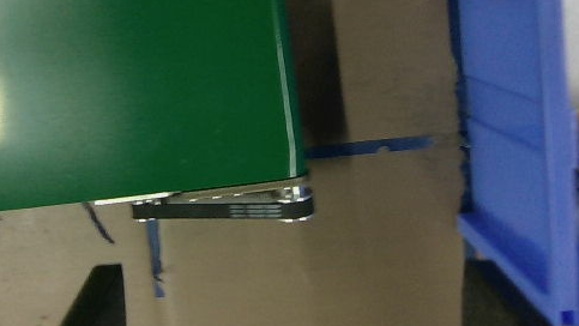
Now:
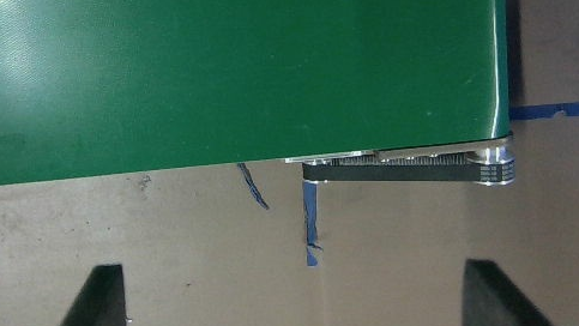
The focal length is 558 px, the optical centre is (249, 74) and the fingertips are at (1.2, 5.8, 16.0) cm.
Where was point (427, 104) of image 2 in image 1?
[223, 149]
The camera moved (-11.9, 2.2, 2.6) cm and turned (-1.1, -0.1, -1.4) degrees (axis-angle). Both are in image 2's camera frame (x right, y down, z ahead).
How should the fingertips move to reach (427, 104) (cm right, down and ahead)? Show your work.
Same point in image 1: (223, 149)
Lens distortion: small
Without the rotation = (223, 149) rotated by (1.1, 0.1, 1.4) degrees = (222, 137)
Parallax in x = 222 - 427 = -205 px
Pixels from centre = 222 - 249 = -27 px
Depth = (focal length * move right - pixels from centre * move ahead) / parallax = (558 * (-11.9) - (-27) * 2.6) / (-205) = (-6640.2 - (-70.2)) / (-205) = -6570 / (-205) = 32.0 cm
Right of the camera = (x - centre x) * depth / focal length = (427 - 249) * 32.0 / 558 = 10.2 cm
Down from the camera = (y - centre y) * depth / focal length = (104 - 74) * 32.0 / 558 = 1.7 cm
Offset = (right, down, depth) - fingertips = (10.2, 1.7, 32.0) - (1.2, 5.8, 16.0) = (9.0, -4.1, 16.0) cm
Between the fingers? no
